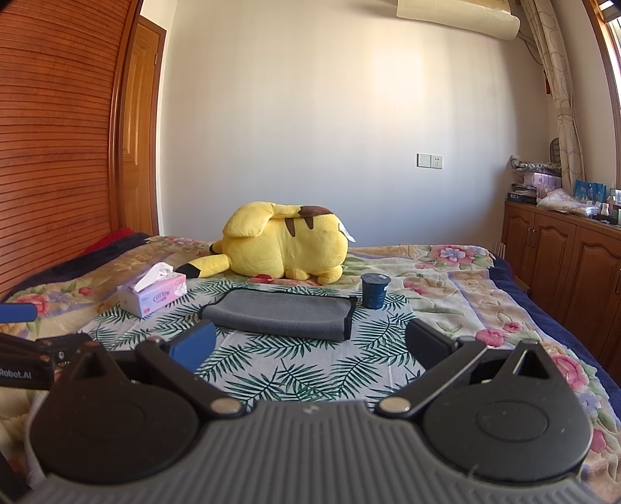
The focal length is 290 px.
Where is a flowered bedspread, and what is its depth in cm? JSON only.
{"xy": [443, 286], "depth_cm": 78.1}
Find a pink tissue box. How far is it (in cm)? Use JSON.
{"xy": [141, 303], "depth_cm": 50.5}
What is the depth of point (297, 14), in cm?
144.4
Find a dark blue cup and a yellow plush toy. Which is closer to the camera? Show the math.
Dark blue cup: pixel (373, 282), depth ≈ 59.8 cm
Yellow plush toy: pixel (294, 242), depth ≈ 81.7 cm
Compare the depths: 59.8 < 81.7
Answer: dark blue cup
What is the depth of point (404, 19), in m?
1.364
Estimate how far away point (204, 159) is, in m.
1.804
